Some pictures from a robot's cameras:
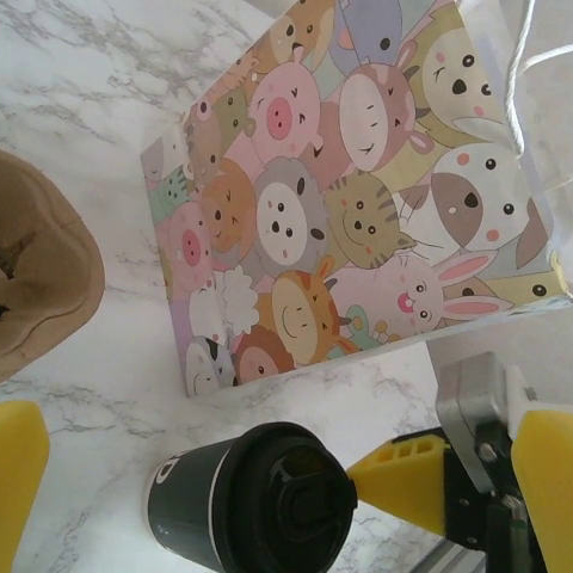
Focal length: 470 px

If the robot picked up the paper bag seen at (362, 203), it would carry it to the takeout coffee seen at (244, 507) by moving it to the left in the frame.
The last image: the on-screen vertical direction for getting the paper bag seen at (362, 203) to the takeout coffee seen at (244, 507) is down
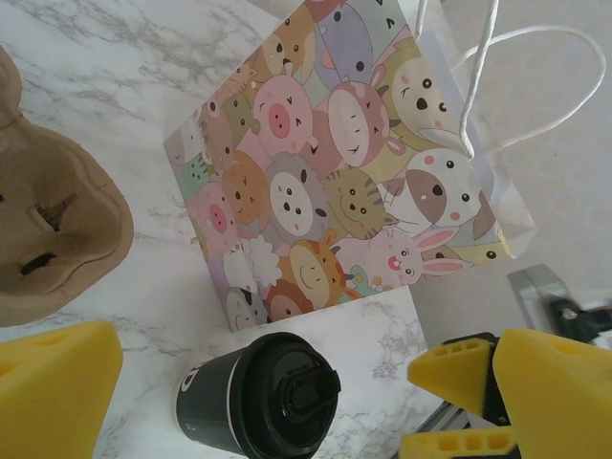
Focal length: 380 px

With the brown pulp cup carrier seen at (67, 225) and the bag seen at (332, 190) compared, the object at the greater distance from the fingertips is the brown pulp cup carrier.
